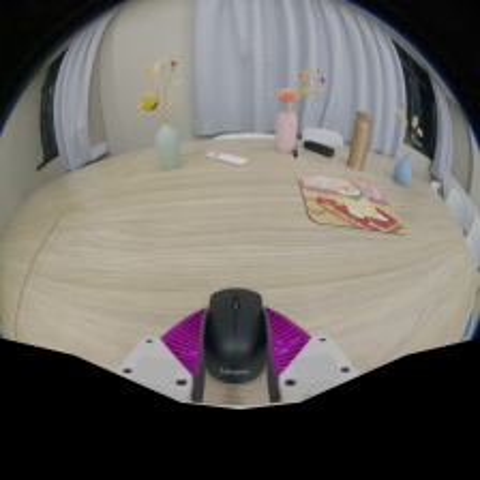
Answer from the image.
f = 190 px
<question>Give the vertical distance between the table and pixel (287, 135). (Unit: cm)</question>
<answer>about 6.6 cm</answer>
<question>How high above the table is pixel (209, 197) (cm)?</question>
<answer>about 0.0 cm</answer>
